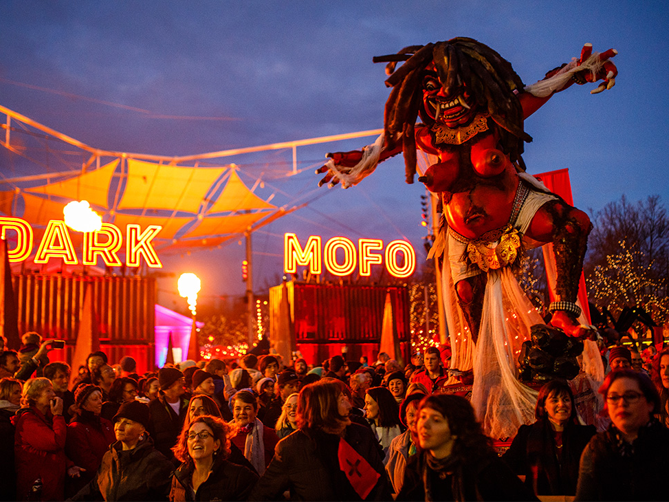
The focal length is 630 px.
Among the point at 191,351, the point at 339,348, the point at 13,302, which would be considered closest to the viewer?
the point at 13,302

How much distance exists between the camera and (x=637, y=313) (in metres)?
10.9

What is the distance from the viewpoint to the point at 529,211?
590 centimetres

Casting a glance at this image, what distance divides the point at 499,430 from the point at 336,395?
2.37 m

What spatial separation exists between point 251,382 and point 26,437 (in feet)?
10.6

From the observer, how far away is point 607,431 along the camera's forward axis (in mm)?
2804

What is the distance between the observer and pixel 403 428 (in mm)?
5438

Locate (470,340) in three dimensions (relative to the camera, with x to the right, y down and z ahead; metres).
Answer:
(1.38, 0.90, 6.45)

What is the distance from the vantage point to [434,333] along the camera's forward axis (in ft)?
116

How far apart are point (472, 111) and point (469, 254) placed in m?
1.37

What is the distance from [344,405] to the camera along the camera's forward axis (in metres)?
3.64

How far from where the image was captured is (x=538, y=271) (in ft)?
121

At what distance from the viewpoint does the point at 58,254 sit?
2237 cm

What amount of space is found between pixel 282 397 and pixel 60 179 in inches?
1194

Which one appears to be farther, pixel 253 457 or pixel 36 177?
pixel 36 177

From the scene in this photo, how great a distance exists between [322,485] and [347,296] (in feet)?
78.7

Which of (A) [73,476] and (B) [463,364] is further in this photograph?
(B) [463,364]

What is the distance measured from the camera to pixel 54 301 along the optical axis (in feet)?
71.5

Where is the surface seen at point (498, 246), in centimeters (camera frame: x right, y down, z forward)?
(154, -4, 602)

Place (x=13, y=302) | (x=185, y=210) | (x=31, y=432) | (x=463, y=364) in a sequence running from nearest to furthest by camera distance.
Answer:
1. (x=31, y=432)
2. (x=463, y=364)
3. (x=13, y=302)
4. (x=185, y=210)

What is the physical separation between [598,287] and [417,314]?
11919 millimetres

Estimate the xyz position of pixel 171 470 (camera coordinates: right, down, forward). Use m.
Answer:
(-1.06, 1.43, 4.08)
